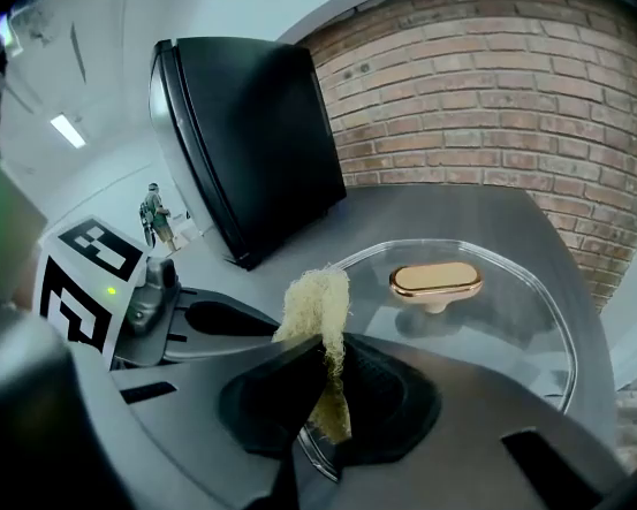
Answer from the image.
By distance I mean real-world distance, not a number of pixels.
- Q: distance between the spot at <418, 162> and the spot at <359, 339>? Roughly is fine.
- 63cm
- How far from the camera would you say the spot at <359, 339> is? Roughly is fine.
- 9cm
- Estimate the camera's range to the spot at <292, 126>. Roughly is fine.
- 34cm
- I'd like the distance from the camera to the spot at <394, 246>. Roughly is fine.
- 27cm
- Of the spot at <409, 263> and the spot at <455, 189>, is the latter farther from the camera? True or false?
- True
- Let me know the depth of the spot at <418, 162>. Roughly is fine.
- 49cm
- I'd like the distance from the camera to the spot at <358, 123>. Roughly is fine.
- 54cm
